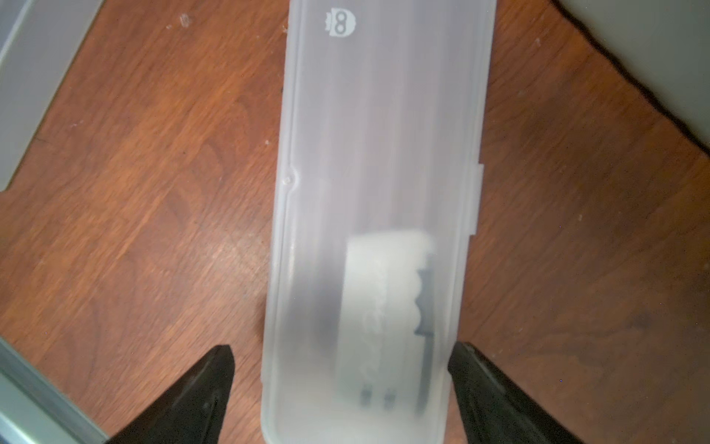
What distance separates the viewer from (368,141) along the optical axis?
4.34 inches

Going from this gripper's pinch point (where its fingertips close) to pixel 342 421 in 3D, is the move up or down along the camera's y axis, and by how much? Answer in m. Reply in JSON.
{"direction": "down", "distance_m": 0.035}

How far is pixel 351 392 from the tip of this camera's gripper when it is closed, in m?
0.03

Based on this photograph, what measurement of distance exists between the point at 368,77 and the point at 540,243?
0.10 m

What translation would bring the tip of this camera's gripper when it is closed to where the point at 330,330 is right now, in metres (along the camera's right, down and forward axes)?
(-0.008, -0.004, 0.018)

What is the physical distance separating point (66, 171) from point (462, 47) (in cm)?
18.7

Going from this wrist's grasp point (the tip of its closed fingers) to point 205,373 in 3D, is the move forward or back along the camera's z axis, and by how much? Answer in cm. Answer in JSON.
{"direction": "back", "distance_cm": 1.8}

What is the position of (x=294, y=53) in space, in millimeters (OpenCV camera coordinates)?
(-23, -69, 110)

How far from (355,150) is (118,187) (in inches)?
4.40

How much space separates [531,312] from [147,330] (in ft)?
0.59

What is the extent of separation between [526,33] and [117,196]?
0.19 metres

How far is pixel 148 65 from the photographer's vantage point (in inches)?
4.44

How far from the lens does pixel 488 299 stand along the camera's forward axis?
111mm

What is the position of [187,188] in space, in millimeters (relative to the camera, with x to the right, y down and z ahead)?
(-74, -14, 115)

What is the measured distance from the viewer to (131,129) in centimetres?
11.5

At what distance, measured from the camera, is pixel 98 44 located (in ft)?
0.37

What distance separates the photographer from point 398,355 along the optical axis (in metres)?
0.11

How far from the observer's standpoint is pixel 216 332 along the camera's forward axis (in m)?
0.12

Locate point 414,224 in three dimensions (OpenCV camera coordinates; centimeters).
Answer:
(3.0, 0.1, 11.1)

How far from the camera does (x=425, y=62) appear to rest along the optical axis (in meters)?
0.11

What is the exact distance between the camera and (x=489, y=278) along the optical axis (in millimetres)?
111

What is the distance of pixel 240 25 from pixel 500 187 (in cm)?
13.3
